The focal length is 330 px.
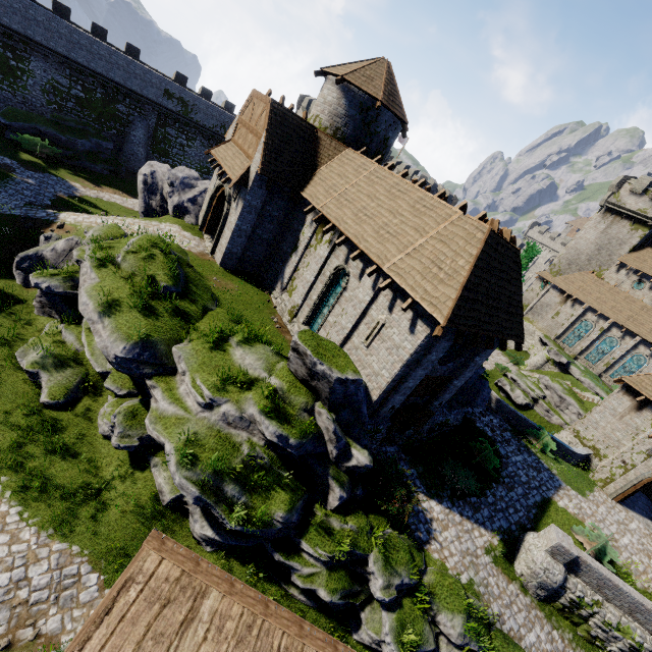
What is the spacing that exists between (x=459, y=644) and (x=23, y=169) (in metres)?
39.1

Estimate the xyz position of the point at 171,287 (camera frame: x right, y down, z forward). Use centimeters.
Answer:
(-634, -157, 1340)

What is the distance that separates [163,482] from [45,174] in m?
29.0

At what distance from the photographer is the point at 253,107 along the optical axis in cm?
1830

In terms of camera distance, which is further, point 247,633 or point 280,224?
point 280,224

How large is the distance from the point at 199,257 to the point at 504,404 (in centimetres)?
2250

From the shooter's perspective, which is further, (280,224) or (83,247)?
(280,224)

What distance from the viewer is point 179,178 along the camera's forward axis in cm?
2292

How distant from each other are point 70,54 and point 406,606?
47.9m

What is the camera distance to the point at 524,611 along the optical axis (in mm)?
14047

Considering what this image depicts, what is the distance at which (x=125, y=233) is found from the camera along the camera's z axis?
54.2ft

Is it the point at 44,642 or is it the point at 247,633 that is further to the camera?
the point at 44,642

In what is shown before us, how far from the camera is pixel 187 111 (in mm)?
36969

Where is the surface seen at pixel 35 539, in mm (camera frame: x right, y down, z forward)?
(-8288, 6081, 9289)

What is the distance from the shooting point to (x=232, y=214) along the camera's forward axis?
18594 mm

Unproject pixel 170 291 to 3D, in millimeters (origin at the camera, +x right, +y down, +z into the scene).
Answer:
(-6389, -1403, 13406)

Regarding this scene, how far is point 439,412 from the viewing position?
1731 cm

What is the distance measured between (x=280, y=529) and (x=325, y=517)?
5.66ft

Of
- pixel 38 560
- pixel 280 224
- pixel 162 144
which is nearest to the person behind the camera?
pixel 38 560

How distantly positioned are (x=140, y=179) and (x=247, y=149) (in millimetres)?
9600

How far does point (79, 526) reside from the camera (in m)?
9.99

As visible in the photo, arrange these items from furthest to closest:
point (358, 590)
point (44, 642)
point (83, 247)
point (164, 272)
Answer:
point (83, 247), point (164, 272), point (358, 590), point (44, 642)

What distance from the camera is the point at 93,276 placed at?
13016 millimetres
